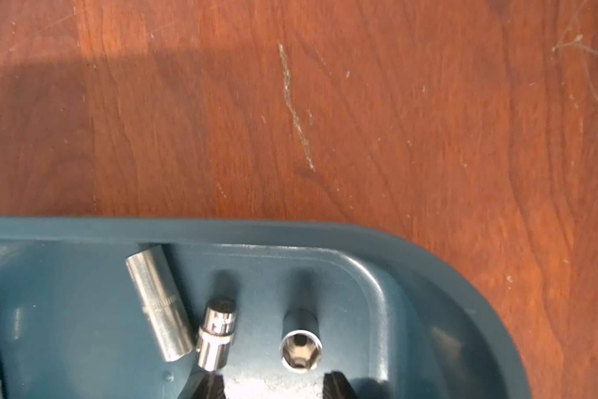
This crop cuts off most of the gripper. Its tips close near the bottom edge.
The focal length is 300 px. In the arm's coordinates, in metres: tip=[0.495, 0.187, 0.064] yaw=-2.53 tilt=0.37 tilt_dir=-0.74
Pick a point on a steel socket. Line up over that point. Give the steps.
Steel socket: at (300, 344)
Where the gripper would land: (287, 337)
Offset right in the image ≈ 0.005 m
Offset up in the image ≈ -0.003 m
Image right, in the arm's axes = (cos(yaw), sin(yaw)) = (cos(-2.53), sin(-2.53)) = (-0.819, -0.574)
Image up, in the arm's axes = (-sin(yaw), cos(yaw)) = (0.574, -0.819)
Move = offset right × image right + offset up × image up = 0.005 × (-0.819, -0.574) + (-0.003) × (0.574, -0.819) = (-0.006, 0.000) m
New position = tip + move = (0.495, 0.187) + (-0.006, 0.000) = (0.489, 0.187) m
Distance to move = √((-0.006)² + 0.000²) = 0.006 m
Already lined up (within 0.02 m)? 0.006 < 0.02, so yes
